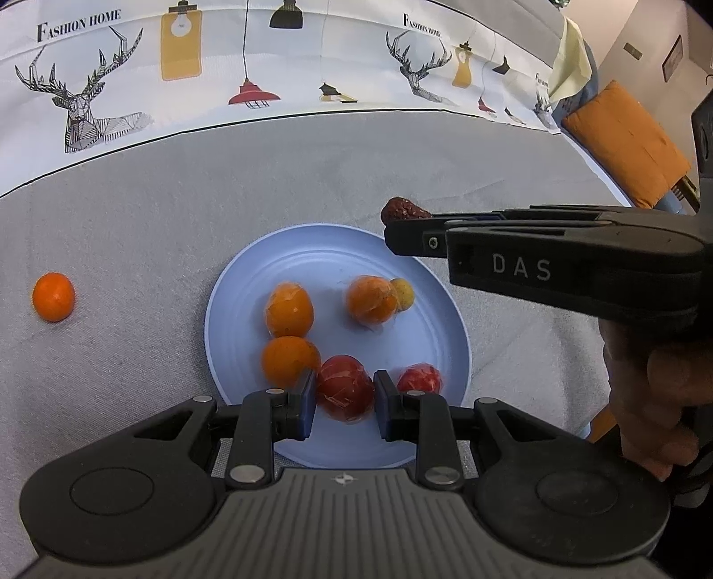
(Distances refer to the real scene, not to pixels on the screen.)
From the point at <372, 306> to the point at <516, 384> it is 16.0 cm.
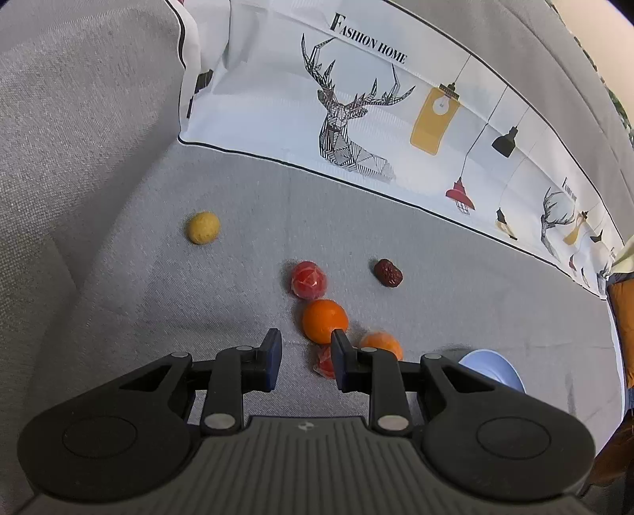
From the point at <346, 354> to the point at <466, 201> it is 47.6 cm.
